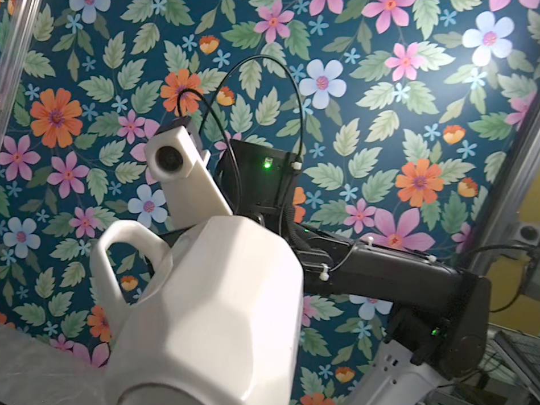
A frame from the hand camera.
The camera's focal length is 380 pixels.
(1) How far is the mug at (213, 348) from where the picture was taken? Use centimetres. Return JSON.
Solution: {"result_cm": 13.5}
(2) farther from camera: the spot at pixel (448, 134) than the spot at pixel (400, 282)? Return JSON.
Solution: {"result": true}
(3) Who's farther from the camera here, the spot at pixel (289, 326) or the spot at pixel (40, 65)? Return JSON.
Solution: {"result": "spot at pixel (40, 65)"}
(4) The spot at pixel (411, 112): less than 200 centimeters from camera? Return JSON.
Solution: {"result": true}
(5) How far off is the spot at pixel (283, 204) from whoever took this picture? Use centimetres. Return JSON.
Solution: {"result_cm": 39.2}
